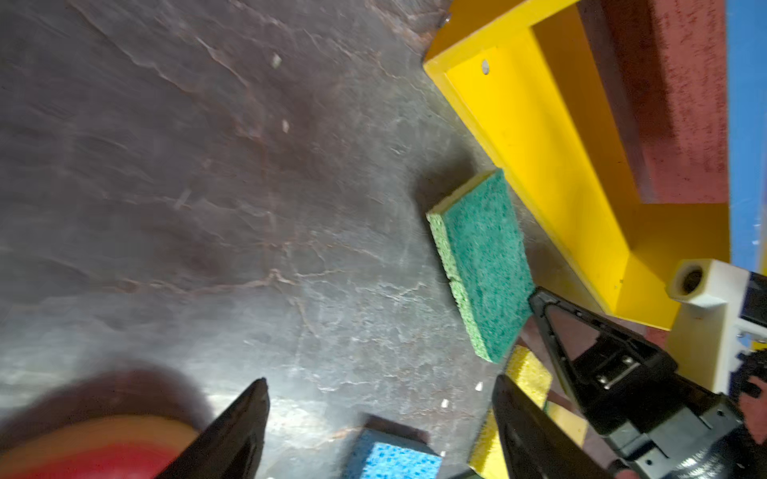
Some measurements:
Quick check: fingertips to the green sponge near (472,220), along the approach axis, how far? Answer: Around 10.3 centimetres
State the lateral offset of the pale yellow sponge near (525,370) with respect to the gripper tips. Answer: Right by 15.2 centimetres
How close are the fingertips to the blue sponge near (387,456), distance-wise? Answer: Around 12.1 centimetres
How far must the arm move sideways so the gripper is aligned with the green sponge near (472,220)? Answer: Right by 6.3 centimetres
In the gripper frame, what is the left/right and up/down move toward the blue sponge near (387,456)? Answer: Right by 0.6 centimetres, down by 11.4 centimetres
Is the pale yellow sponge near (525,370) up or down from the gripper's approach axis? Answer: Down
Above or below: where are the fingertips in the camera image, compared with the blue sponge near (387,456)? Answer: Above
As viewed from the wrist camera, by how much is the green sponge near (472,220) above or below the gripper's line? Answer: Up by 1.7 centimetres
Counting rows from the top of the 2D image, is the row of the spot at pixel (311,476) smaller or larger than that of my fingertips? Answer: Larger
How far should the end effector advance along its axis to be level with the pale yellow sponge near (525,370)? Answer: Around 12.8 centimetres
